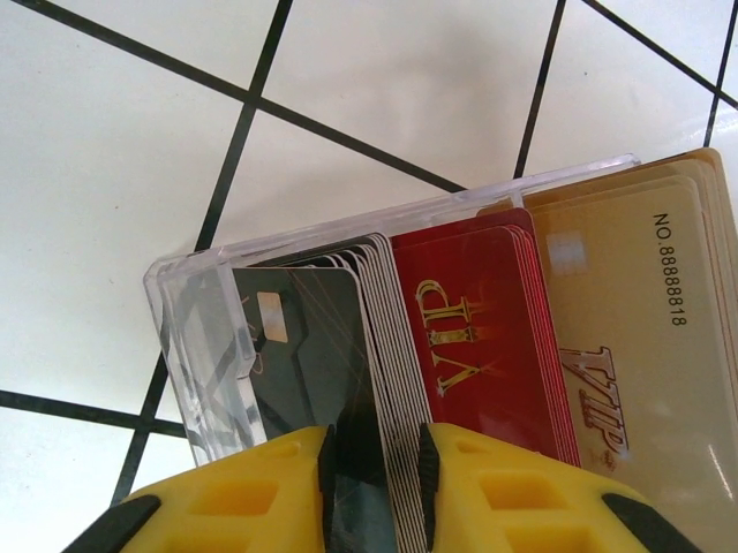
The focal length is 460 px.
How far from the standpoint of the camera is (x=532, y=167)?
177 mm

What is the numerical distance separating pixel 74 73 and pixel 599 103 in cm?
19.0

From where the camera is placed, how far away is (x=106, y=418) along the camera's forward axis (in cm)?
12.4

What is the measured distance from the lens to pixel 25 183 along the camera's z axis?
4.60 inches

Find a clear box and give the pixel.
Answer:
(189, 323)

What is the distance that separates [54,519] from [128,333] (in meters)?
0.05

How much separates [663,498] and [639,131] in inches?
6.15

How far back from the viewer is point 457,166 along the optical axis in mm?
165

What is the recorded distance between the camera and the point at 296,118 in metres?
0.14

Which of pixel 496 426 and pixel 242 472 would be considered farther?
pixel 496 426

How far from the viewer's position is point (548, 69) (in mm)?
181

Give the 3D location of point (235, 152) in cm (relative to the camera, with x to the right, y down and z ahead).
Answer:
(-4.0, -3.9, 13.6)

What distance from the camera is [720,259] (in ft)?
0.31

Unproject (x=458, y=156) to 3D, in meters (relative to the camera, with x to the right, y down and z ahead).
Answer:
(0.033, -0.045, 0.165)

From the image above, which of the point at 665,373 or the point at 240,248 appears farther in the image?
the point at 240,248

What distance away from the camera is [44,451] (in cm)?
11.8

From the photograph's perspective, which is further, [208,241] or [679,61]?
[679,61]

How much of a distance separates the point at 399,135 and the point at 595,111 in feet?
0.31
